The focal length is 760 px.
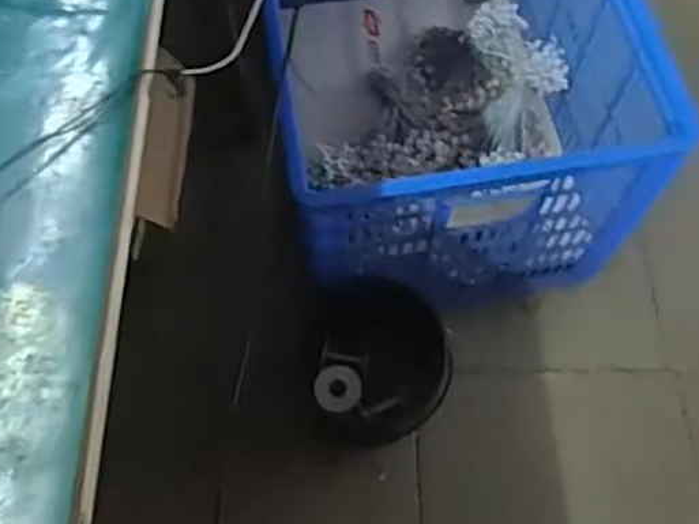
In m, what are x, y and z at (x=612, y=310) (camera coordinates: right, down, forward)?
(0.396, 0.071, 1.161)

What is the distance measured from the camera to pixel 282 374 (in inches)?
43.34

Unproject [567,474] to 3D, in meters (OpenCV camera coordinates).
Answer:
(0.318, 0.305, 1.151)

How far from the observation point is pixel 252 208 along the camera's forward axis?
1.138 meters

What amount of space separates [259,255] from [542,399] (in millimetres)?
475

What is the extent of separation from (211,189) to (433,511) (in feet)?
1.817

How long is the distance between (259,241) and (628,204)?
0.516 metres

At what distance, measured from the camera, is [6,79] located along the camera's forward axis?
0.531m

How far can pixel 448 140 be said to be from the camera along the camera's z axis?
1.198 metres

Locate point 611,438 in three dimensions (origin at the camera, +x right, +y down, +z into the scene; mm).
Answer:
(383, 255, 1146)

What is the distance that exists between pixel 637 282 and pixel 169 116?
0.725 metres

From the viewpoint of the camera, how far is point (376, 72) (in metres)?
1.284

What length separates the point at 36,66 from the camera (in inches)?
21.02

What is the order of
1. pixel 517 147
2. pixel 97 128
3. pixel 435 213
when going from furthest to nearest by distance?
pixel 517 147, pixel 435 213, pixel 97 128

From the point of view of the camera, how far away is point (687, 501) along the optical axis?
1103 mm

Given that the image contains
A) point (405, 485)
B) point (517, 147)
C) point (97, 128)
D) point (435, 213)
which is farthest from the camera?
point (517, 147)

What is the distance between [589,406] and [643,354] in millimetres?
111

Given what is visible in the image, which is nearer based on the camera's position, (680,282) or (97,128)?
(97,128)

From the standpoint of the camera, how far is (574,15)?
1.072 metres

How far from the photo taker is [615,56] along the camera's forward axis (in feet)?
3.214

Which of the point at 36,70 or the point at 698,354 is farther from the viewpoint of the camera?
the point at 698,354

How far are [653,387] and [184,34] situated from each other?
2.723ft

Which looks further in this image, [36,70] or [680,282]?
[680,282]
